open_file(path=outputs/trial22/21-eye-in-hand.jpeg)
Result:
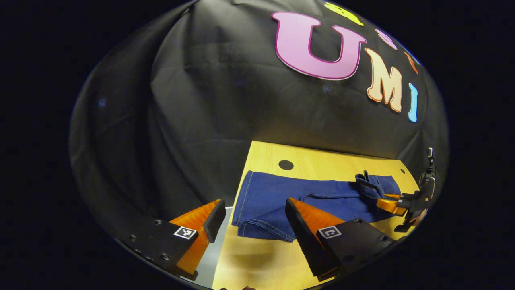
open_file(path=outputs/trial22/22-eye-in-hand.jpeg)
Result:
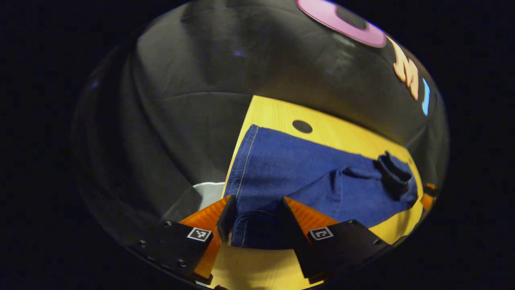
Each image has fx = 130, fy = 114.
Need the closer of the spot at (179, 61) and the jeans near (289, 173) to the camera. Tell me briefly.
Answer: The jeans near (289, 173), it seems.
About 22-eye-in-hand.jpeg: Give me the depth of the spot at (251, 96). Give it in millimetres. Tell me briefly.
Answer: About 353 mm from the camera.
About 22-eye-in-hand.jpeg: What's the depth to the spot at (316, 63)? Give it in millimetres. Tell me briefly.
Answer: 231 mm.
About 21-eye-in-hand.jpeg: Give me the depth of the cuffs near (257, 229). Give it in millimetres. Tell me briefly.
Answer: 205 mm or so.
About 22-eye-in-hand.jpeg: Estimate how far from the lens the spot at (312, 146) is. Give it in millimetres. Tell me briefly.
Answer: 217 mm.
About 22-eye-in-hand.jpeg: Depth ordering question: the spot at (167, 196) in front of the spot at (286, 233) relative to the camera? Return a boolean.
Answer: False
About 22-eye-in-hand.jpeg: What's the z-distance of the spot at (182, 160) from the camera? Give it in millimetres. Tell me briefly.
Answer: Somewhere near 468 mm.
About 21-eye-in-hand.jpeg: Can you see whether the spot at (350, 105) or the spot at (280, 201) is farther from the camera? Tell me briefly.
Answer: The spot at (350, 105) is further away.
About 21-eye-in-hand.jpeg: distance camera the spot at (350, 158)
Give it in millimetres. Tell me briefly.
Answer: 462 mm.
